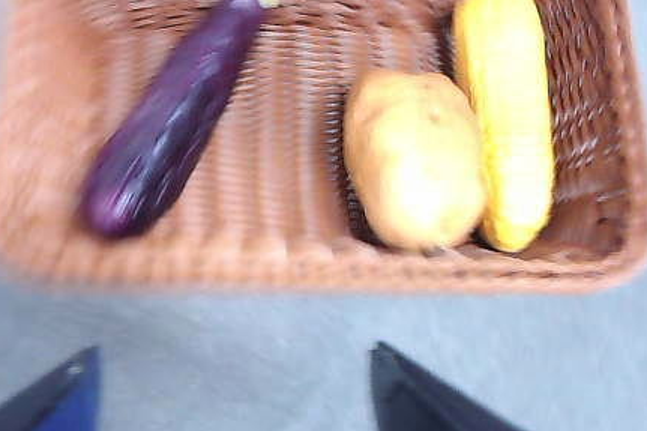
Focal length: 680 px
[request] Is the corn cob located on the left relative to the gripper in this image?
[reply] No.
[request] Tell me whether the jaws would still fall short of the corn cob once pushed 10 cm along their axis.
[reply] Yes.
